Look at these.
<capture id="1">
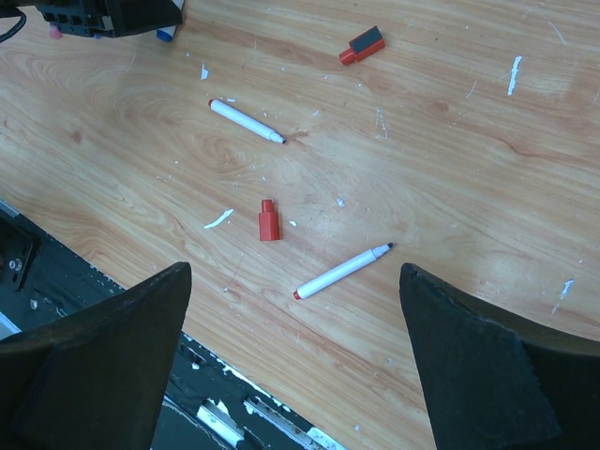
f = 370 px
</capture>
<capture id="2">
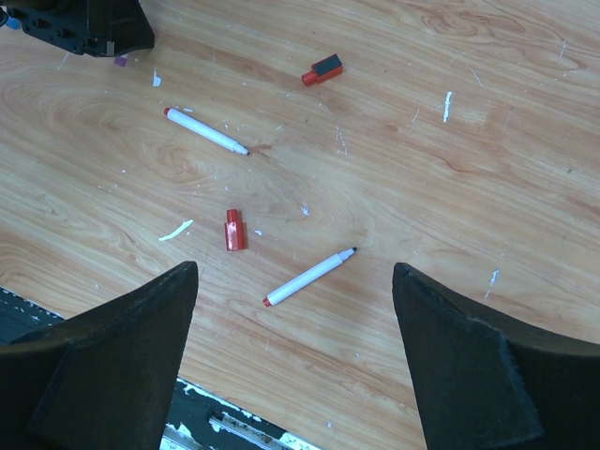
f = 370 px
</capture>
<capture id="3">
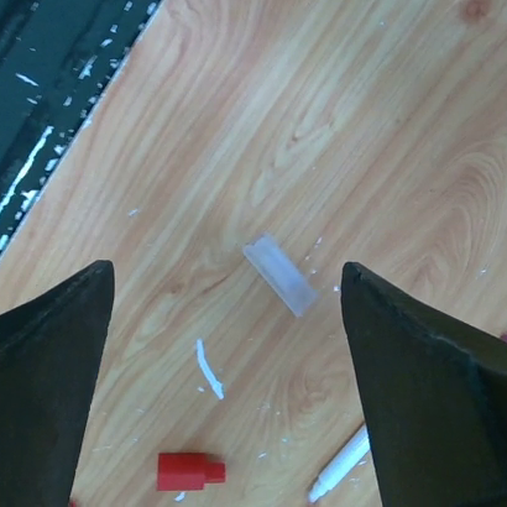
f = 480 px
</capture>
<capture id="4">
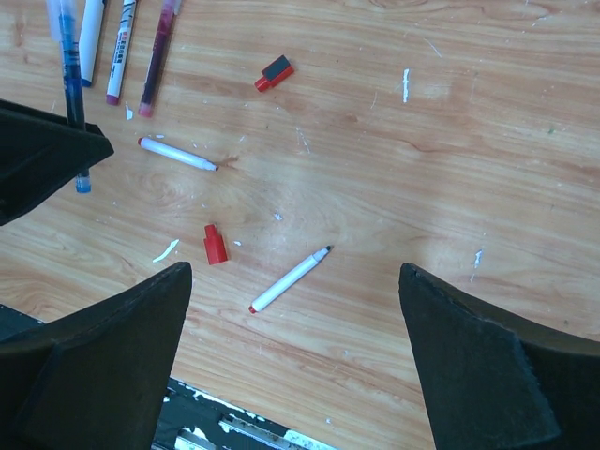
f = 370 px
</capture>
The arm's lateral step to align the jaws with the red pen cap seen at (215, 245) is 6 cm left.
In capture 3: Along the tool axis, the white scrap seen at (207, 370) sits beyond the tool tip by 1 cm.
